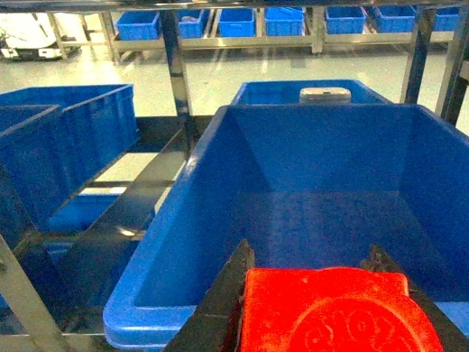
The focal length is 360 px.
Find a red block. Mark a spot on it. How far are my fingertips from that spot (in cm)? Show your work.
Where the fingertips would meet: at (308, 253), depth ≈ 10.1 cm
Red block: at (336, 326), depth ≈ 6.1 cm
Ahead = object depth − fingertip depth = 6.1 − 10.1 = -4.0 cm
Right of the fingertips ≈ 0.1 cm
Down from the fingertips ≈ 0.3 cm
Total distance = √(ahead² + right² + down²) = √((-4.0)² + 0.1² + 0.3²) = 4.0 cm
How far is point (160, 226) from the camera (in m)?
0.293
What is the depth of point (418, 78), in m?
0.983
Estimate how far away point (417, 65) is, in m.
0.974
